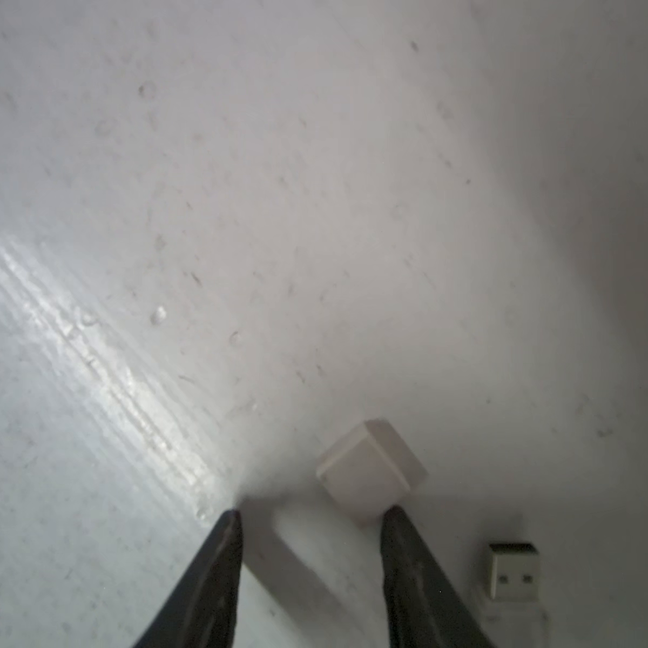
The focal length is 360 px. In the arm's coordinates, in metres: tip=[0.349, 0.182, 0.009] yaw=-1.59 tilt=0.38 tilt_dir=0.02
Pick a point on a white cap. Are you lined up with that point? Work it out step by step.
White cap: at (369, 472)
Where the gripper would land: (314, 524)
Gap right in the picture ≈ 0.014 m
Gap up in the picture ≈ 0.015 m
Picture right, in the arm's axes = (cos(yaw), sin(yaw)) = (cos(-1.59), sin(-1.59)) = (-0.019, -1.000)
Picture up, in the arm's axes = (-sin(yaw), cos(yaw)) = (1.000, -0.019)
Move = gap right · picture right + gap up · picture up = 0.014 · (-0.019, -1.000) + 0.015 · (1.000, -0.019) = (0.015, -0.014) m
Goal = tip + move = (0.349, 0.182) + (0.015, -0.014) = (0.364, 0.168) m
Distance to move = √(0.015² + (-0.014)²) = 0.021 m
Lined up (within 0.02 m)? 0.021 ≥ 0.02, so no
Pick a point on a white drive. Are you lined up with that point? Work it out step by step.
White drive: at (513, 568)
Where the gripper would land: (314, 524)
Gap right in the picture ≈ 0.051 m
Gap up in the picture ≈ -0.008 m
Picture right, in the arm's axes = (cos(yaw), sin(yaw)) = (cos(-1.59), sin(-1.59)) = (-0.019, -1.000)
Picture up, in the arm's axes = (-sin(yaw), cos(yaw)) = (1.000, -0.019)
Move = gap right · picture right + gap up · picture up = 0.051 · (-0.019, -1.000) + (-0.008) · (1.000, -0.019) = (-0.009, -0.051) m
Goal = tip + move = (0.349, 0.182) + (-0.009, -0.051) = (0.340, 0.131) m
Distance to move = √((-0.009)² + (-0.051)²) = 0.052 m
Lined up (within 0.02 m)? 0.052 ≥ 0.02, so no
